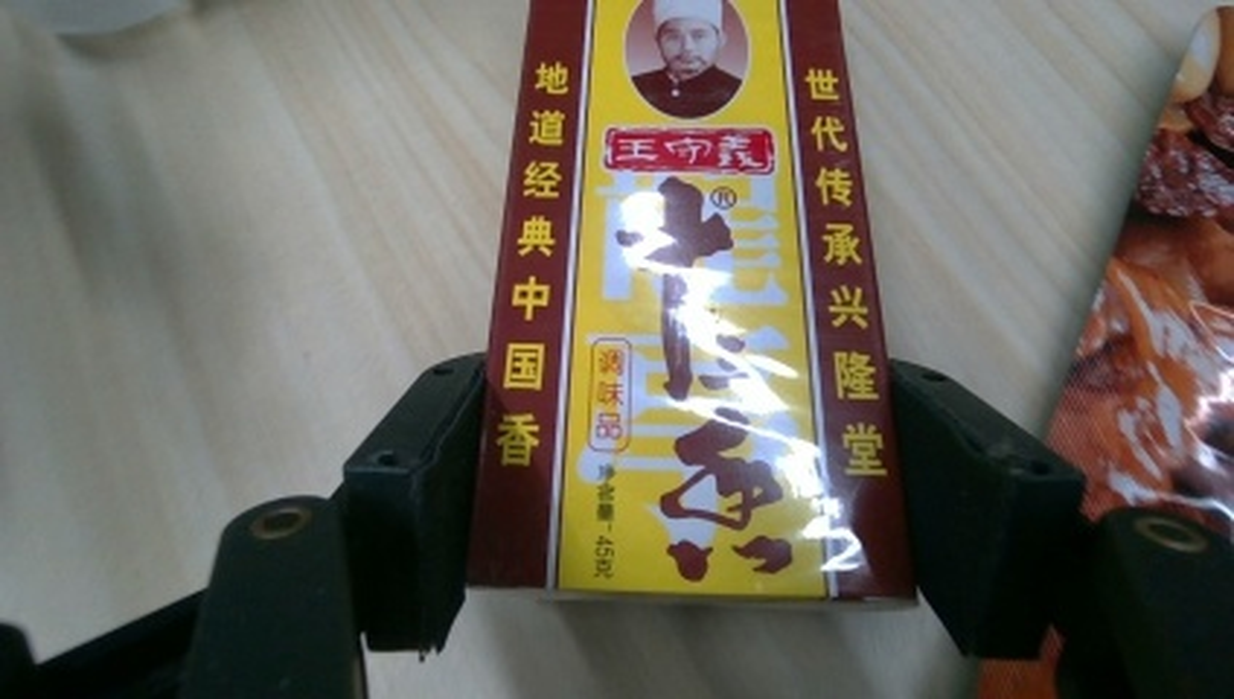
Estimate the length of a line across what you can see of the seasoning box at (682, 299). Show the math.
Real size ≈ 5.0 cm
Endpoints: (496, 299), (877, 299)
Size in pixels = 877 − 496 = 381 px
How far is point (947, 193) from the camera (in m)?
0.133
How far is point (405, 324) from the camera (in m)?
0.124
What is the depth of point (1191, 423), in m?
0.109
